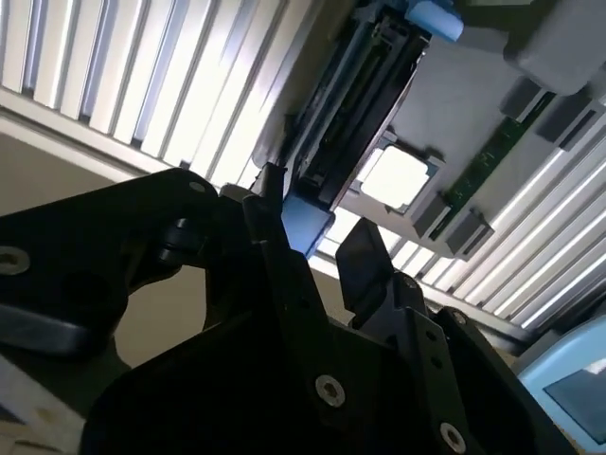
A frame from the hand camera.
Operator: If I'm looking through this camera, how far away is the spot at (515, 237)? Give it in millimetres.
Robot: 335 millimetres
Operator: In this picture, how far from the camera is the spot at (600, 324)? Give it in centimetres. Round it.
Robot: 34 centimetres
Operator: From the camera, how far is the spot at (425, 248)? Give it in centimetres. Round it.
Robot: 34 centimetres
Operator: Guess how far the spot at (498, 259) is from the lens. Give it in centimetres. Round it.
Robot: 35 centimetres
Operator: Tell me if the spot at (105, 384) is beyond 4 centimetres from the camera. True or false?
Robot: true
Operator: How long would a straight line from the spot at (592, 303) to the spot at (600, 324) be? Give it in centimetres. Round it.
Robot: 4 centimetres
